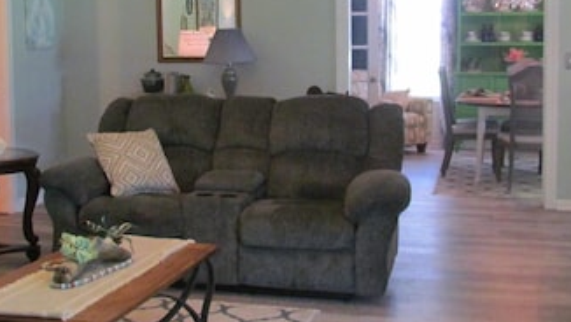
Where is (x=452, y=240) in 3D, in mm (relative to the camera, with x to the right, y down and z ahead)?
(1070, 507, 5782)

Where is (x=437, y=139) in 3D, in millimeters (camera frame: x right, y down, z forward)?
(1765, -258, 10447)

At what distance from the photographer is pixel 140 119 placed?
5.33 meters

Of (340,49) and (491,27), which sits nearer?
(340,49)

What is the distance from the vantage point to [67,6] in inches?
281

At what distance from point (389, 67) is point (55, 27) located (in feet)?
15.2

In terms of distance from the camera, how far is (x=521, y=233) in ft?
19.5

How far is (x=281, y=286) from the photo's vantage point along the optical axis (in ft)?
14.9

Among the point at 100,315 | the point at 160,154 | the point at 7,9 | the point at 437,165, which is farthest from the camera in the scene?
the point at 437,165

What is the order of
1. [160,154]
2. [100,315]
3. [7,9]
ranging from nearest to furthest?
[100,315]
[160,154]
[7,9]

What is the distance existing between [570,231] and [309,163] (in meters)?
2.04

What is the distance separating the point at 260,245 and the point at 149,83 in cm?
269

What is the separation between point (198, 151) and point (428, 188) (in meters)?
3.10

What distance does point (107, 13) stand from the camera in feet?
23.3

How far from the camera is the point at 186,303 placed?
407cm

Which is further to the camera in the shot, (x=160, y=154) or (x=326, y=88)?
(x=326, y=88)

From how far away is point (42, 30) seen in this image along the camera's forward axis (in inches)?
269

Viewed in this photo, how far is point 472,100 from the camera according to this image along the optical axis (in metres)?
8.38

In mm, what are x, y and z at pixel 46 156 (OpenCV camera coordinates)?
(-1882, -35, 7013)

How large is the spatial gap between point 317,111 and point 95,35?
2747mm

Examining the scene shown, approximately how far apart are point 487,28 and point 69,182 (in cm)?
665

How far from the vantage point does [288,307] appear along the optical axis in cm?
441

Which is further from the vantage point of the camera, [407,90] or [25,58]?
[407,90]
